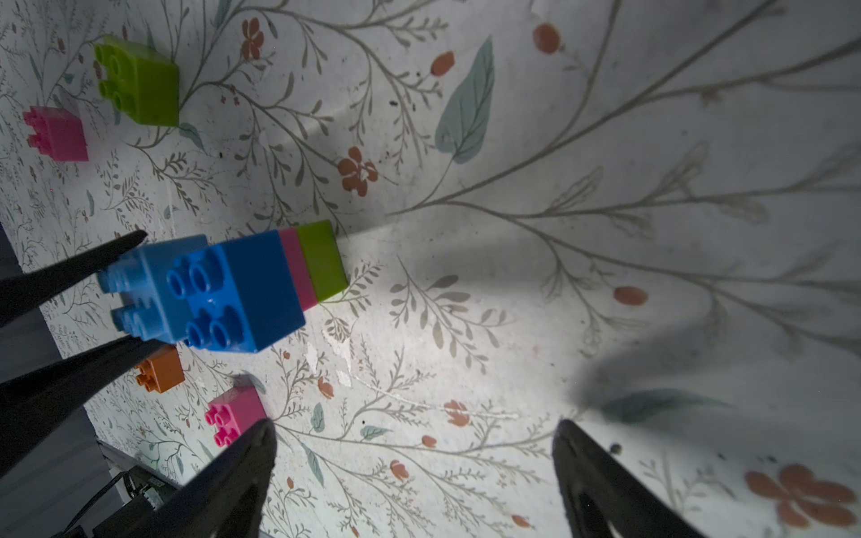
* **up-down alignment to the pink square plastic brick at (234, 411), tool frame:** down: 8.5 centimetres
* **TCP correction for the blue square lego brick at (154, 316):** left: 8.9 centimetres; up: 2.8 centimetres
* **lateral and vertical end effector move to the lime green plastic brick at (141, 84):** left: 14.4 centimetres; up: 9.5 centimetres
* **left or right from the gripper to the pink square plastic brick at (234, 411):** left
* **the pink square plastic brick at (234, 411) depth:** 20.1 centimetres
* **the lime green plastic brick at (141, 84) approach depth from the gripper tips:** 11.4 centimetres
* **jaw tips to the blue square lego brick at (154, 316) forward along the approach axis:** 2.0 centimetres
